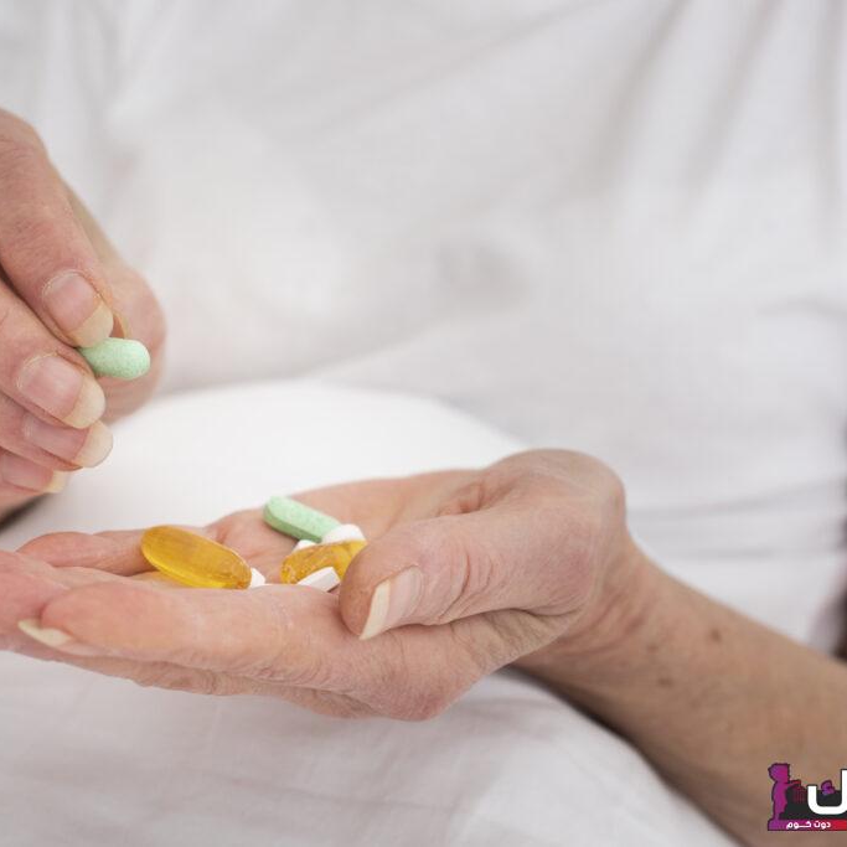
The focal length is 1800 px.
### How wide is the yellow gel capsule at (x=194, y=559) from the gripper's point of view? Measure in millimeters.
11 mm.

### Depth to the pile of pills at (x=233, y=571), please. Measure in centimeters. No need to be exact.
40 cm.

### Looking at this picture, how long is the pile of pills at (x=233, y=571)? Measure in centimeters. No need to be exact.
5 cm.

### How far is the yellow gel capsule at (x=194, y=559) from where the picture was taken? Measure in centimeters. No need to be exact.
40 cm.

